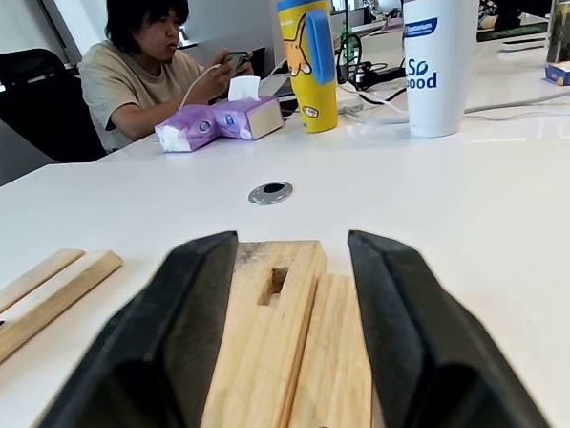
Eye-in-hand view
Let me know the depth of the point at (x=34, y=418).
Roughly 167 mm.
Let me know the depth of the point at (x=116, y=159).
Roughly 705 mm.
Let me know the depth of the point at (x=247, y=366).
Roughly 145 mm.
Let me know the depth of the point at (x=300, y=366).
Roughly 146 mm.
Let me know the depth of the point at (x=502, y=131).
Roughly 377 mm.
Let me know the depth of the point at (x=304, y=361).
Roughly 146 mm.
